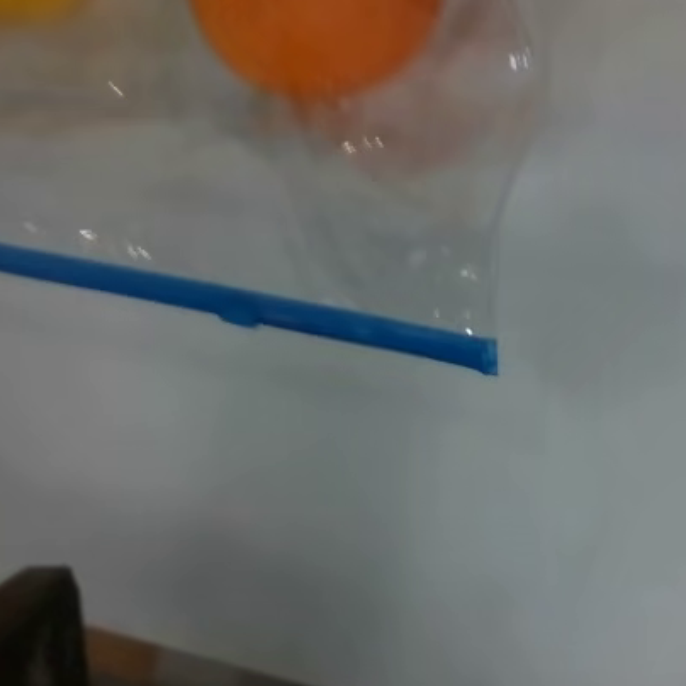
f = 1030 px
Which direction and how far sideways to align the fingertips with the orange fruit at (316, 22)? left 3.1 centimeters
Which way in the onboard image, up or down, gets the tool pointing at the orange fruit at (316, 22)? up
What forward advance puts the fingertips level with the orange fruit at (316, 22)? 24.7 centimeters
